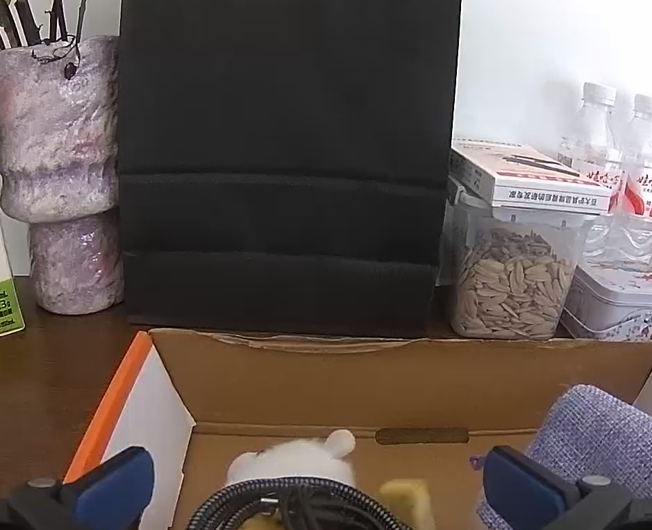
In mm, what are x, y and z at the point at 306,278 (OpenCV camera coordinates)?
(-15, 11, 407)

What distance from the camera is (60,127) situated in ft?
1.17

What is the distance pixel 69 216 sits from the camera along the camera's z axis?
382 mm

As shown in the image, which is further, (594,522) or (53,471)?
(53,471)

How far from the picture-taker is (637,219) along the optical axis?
447 millimetres

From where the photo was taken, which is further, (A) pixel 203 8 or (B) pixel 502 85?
(B) pixel 502 85

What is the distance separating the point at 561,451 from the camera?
167 mm

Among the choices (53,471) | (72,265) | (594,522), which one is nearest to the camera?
(594,522)

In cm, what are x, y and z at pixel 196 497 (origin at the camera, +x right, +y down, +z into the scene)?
(-6.8, 12.0, 24.5)

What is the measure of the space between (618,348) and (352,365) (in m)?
0.17

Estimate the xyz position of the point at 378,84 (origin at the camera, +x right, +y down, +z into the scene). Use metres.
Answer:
(0.037, -0.129, 0.353)

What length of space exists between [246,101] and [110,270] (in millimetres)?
193

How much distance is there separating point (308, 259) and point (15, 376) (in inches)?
9.69

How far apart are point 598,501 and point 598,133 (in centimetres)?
45.2

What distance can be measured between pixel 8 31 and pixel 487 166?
37.7 cm

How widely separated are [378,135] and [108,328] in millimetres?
268

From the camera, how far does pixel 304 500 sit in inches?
6.40

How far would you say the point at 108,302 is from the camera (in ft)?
1.43

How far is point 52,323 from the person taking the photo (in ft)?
1.36

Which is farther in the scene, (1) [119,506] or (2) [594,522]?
(1) [119,506]

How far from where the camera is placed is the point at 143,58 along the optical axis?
352 mm

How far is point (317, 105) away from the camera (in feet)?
1.19

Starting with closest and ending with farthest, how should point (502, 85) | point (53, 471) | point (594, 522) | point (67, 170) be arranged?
1. point (594, 522)
2. point (53, 471)
3. point (67, 170)
4. point (502, 85)
